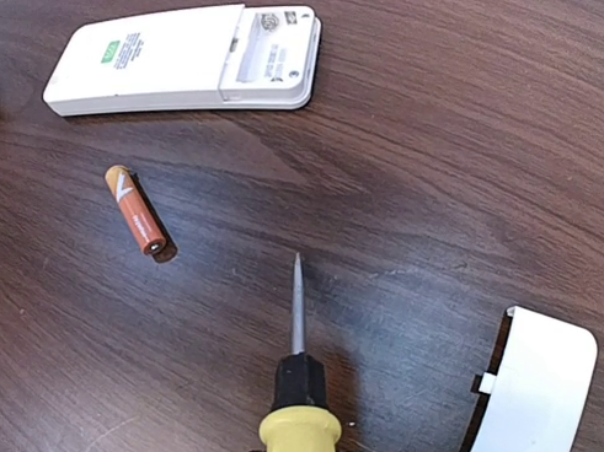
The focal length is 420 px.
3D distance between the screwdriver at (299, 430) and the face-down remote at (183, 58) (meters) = 0.157
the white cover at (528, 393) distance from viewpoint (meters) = 0.113
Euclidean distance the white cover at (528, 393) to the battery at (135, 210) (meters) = 0.157
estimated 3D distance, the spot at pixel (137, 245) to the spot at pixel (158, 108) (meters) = 0.064
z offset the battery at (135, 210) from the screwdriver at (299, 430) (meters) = 0.075
